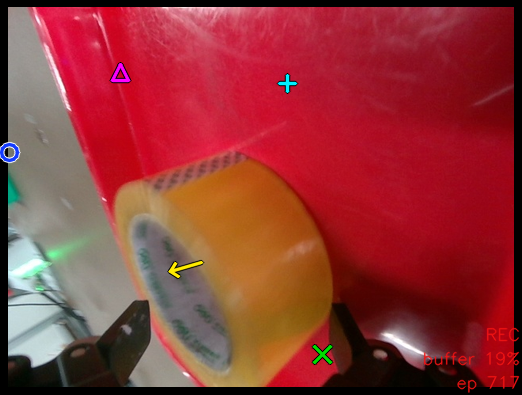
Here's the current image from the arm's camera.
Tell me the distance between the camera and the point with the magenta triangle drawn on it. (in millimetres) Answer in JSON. {"result_mm": 193}
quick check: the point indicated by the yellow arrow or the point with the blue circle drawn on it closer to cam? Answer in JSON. {"result": "point indicated by the yellow arrow"}
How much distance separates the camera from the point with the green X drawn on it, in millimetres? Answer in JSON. {"result_mm": 174}
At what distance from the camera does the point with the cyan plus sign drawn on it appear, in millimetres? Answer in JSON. {"result_mm": 114}
